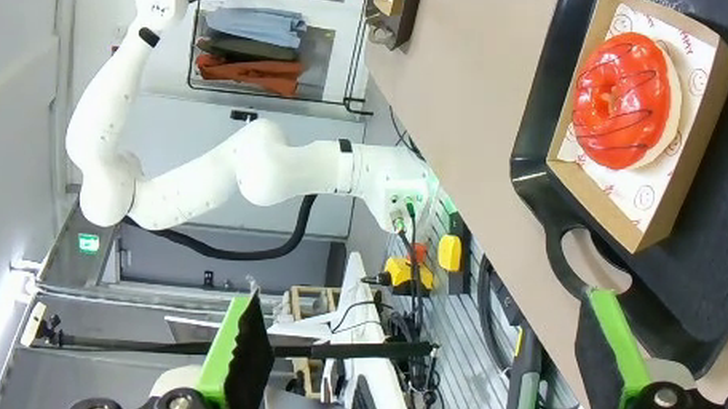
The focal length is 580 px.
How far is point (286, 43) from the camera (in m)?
4.33
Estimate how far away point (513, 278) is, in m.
0.55
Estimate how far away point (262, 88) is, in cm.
447.7
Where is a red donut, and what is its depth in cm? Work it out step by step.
Location: (623, 99)
Edge pixels: (615, 170), (638, 34)
Span in the image = √((638 − 615)² + (170 − 34)²) = 138 px
True span ≈ 9.0 cm
Distance from the camera = focal length × true span / span in the image = 580 × 9.0 / 138 = 37.8 cm
